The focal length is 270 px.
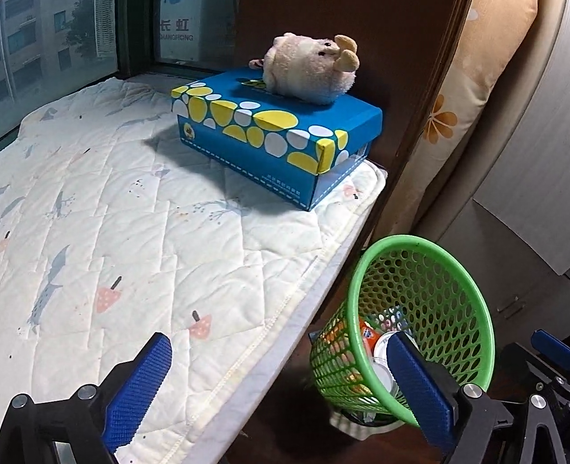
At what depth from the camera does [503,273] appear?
583mm

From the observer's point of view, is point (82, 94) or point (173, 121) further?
point (82, 94)

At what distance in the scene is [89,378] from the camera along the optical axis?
0.150m

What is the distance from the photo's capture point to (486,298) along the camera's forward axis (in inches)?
26.13

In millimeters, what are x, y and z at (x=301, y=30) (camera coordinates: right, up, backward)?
(25, 286, -311)

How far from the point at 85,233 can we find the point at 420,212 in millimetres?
973

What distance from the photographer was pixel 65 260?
215 mm

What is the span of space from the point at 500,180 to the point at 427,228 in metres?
0.359

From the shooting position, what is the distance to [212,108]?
27.2 cm

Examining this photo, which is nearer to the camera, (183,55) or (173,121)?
(173,121)

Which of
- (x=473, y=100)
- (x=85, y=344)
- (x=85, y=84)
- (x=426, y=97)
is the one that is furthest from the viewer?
(x=85, y=84)

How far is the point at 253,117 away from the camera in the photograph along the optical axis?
24.9cm

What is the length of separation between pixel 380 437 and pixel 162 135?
90.8 centimetres

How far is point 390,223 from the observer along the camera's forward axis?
858 millimetres

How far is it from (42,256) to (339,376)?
0.397m

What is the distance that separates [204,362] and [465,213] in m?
0.653

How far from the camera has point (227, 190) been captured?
0.301 m

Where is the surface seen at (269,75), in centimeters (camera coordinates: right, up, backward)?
(-1.5, 16.9, -26.0)

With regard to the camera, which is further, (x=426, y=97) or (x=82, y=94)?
(x=82, y=94)

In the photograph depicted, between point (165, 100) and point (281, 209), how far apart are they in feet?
1.243

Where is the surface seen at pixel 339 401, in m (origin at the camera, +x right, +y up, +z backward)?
(0.092, -0.273, -0.378)

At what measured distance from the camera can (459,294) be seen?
0.378 m

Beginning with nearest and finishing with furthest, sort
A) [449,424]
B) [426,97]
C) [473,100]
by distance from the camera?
1. [449,424]
2. [426,97]
3. [473,100]
